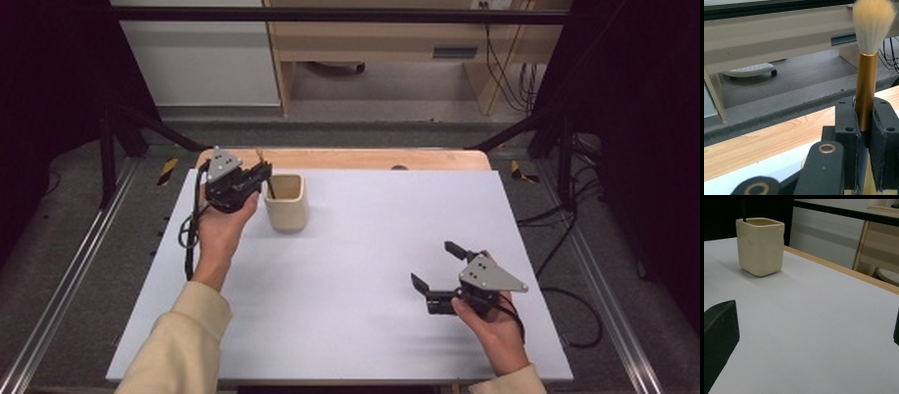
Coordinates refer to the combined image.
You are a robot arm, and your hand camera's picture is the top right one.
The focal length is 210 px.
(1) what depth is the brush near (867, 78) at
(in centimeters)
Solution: 8.7 centimeters
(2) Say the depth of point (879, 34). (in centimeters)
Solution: 7.7 centimeters
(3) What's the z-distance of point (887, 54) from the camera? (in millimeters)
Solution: 1821 millimeters
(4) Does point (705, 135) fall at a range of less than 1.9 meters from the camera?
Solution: yes
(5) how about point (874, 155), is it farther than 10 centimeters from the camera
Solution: no
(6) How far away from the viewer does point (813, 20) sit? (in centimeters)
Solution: 133.1 centimeters
